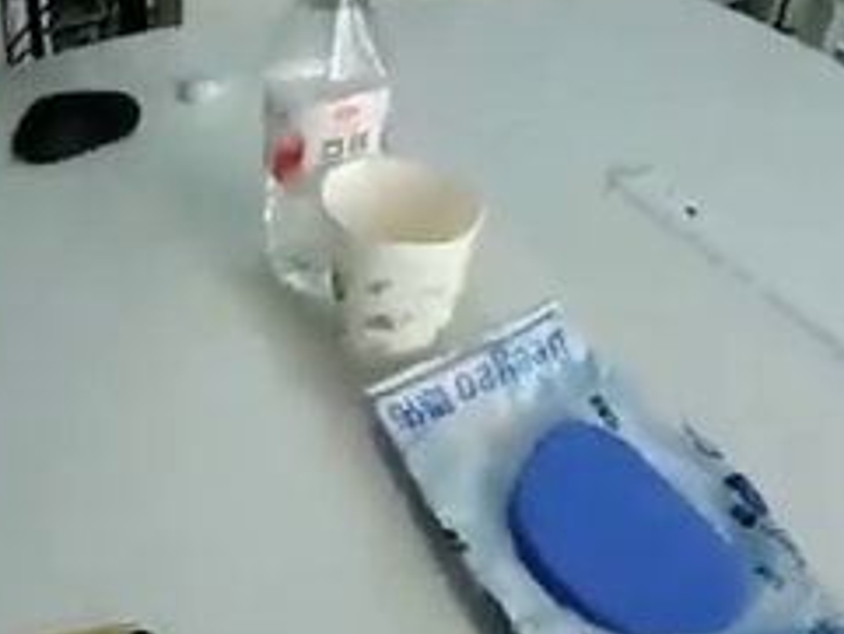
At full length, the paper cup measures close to nine centimetres.
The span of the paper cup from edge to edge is six centimetres.
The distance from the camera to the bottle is thirty centimetres.
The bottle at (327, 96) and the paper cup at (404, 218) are seven centimetres apart.
